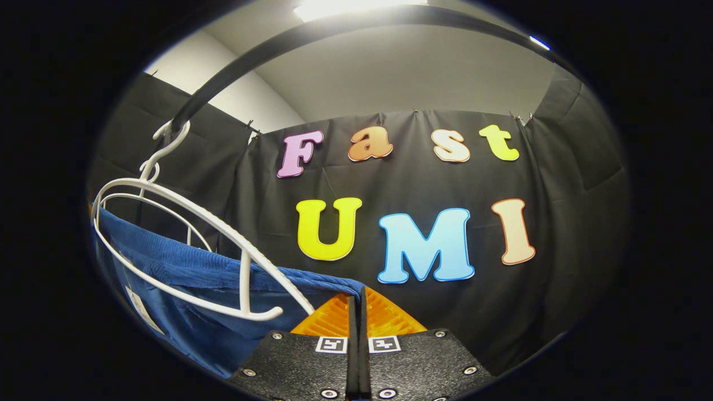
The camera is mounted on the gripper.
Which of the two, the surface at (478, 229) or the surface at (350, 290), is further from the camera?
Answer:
surface at (478, 229)
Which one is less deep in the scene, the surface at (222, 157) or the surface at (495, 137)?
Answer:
surface at (495, 137)
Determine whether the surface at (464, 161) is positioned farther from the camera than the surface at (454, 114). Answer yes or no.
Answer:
No
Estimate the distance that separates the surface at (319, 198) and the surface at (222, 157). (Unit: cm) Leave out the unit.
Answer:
80.9
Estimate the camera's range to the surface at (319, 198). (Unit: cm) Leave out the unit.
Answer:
83.0
